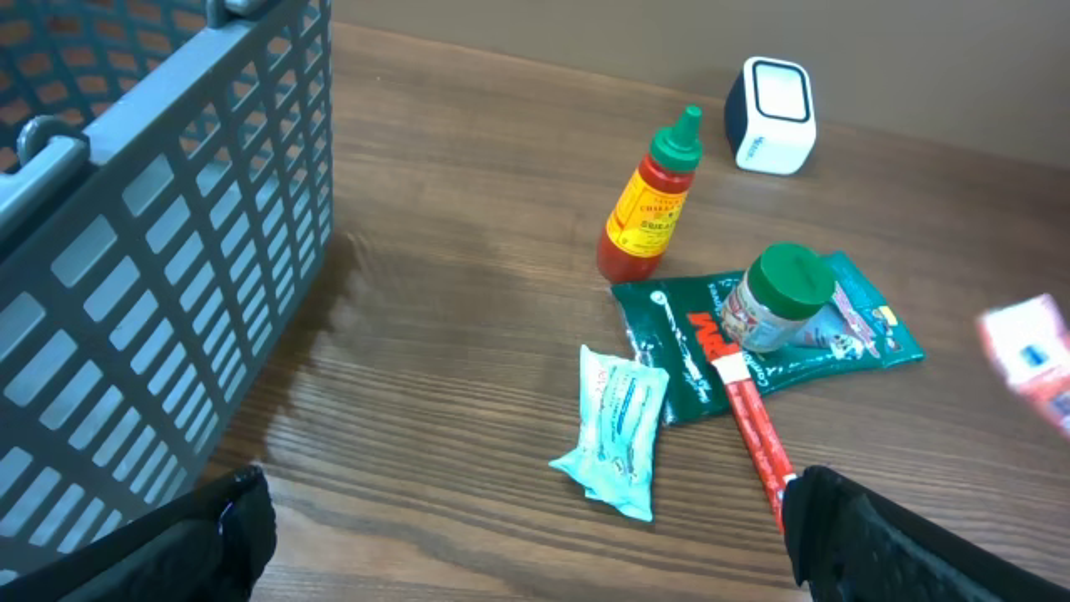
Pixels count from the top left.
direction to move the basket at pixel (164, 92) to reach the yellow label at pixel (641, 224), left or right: right
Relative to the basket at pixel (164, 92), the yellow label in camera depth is farther.
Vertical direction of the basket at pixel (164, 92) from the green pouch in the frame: up
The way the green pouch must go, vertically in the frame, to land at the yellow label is up.
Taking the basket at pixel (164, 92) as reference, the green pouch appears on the right side in the photo.
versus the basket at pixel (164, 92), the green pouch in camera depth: farther
